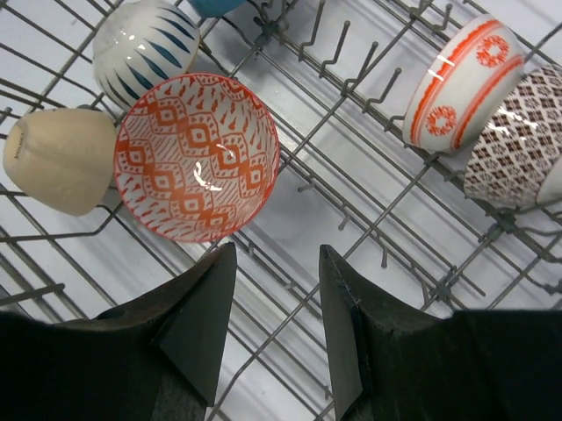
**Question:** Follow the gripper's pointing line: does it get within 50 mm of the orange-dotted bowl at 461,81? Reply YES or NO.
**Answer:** NO

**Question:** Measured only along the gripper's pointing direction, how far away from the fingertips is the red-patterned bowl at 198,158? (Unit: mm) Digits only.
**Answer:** 130

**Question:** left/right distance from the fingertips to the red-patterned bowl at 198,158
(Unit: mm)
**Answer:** left: 69

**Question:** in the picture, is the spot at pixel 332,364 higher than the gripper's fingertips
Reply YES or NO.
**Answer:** NO

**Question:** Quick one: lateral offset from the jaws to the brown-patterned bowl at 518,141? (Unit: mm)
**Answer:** right: 164

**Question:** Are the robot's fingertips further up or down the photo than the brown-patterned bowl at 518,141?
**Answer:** down

